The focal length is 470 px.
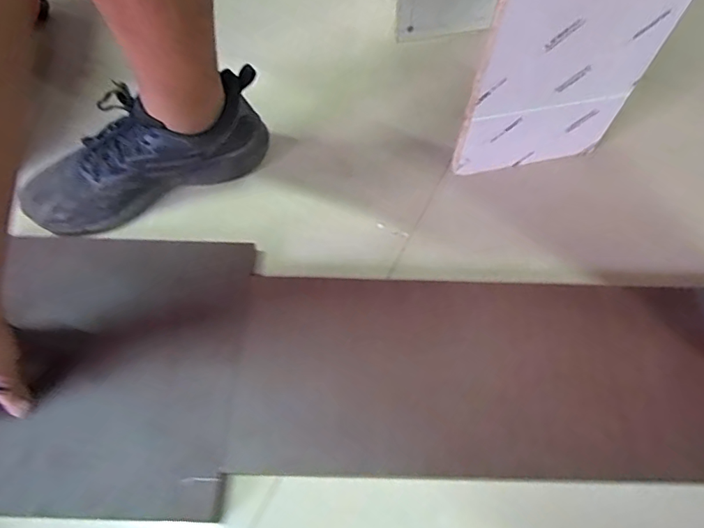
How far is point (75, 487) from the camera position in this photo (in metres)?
0.41

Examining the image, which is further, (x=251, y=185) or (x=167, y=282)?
(x=251, y=185)

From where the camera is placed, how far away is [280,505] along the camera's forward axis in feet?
1.41

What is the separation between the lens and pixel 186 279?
1.693ft

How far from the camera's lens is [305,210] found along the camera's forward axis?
58.8 cm

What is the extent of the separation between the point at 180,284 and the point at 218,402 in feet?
0.47

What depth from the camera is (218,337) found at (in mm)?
483

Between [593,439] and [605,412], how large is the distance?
3.3cm

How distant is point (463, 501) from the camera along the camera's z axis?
0.44 meters

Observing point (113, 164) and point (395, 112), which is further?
point (395, 112)

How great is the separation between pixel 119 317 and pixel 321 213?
254 millimetres

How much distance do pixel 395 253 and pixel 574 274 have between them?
0.21 m

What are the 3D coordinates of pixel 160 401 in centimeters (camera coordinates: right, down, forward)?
(-18.1, 13.1, 44.7)

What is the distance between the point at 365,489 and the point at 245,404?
140 mm

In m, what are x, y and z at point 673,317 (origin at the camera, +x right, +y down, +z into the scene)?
(0.349, 0.059, 0.508)

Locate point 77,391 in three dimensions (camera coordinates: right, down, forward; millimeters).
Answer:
(-263, 123, 454)

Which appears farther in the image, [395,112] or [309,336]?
[395,112]

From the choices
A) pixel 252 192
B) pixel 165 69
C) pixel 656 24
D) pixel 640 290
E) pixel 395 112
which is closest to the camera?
pixel 165 69

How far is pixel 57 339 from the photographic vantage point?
0.48m

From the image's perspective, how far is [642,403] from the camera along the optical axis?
1.556 feet

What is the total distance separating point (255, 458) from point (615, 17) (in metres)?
0.54

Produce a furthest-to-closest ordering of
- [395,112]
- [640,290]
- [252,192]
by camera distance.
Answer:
[395,112] > [252,192] > [640,290]

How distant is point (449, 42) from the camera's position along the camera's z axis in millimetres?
744
